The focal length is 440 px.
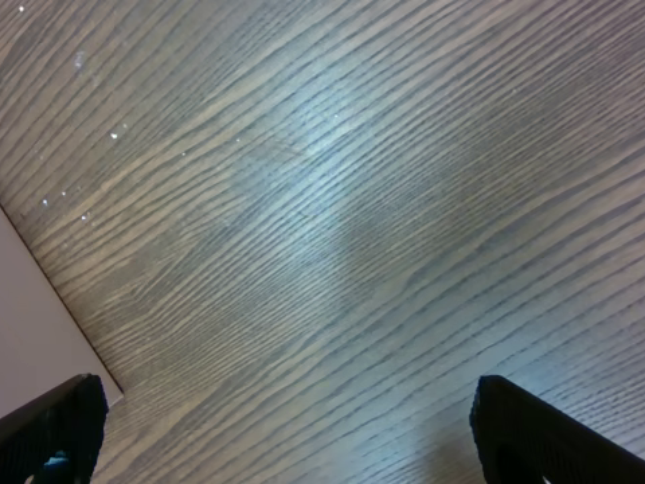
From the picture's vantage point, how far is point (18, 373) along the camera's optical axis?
248mm

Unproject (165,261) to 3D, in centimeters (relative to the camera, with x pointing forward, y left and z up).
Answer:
(29.5, 10.9, -1.4)

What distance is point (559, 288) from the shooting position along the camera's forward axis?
0.27m

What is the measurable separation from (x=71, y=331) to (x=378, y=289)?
222 mm

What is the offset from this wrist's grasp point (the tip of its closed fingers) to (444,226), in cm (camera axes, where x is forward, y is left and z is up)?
(17.4, -8.1, 4.4)

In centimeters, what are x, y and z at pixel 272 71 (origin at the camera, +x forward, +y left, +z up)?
(26.6, 3.1, 10.5)

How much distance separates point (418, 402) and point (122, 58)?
0.975 feet

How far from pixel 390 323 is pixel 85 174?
233 mm

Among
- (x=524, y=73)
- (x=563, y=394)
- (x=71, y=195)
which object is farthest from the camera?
(x=71, y=195)

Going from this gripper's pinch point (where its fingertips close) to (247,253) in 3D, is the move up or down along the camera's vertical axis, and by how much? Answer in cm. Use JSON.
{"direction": "up", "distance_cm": 2.7}

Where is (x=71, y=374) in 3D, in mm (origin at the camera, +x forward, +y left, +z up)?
(283, 172, -91)

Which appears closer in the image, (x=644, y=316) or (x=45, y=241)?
(x=644, y=316)

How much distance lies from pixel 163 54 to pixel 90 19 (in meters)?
0.06

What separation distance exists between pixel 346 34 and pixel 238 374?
0.23 m

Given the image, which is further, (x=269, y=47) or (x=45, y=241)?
(x=45, y=241)

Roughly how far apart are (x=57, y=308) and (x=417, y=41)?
30.1cm

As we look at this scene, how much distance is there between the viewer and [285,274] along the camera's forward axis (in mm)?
286

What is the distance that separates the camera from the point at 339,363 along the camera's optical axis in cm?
29.0

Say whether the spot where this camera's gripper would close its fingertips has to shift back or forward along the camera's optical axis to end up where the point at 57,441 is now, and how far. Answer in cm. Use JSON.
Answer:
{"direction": "back", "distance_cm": 2.1}

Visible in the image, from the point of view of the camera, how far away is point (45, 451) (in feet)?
0.23

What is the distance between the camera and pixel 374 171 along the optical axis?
0.27 meters

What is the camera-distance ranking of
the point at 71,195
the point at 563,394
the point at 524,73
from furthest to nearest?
the point at 71,195
the point at 563,394
the point at 524,73

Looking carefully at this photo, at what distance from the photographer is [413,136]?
26.2 centimetres

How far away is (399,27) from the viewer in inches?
9.97

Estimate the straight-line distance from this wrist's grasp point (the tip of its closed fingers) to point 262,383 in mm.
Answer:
218

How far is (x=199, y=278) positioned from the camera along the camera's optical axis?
29.4 cm

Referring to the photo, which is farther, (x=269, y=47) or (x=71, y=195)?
(x=71, y=195)
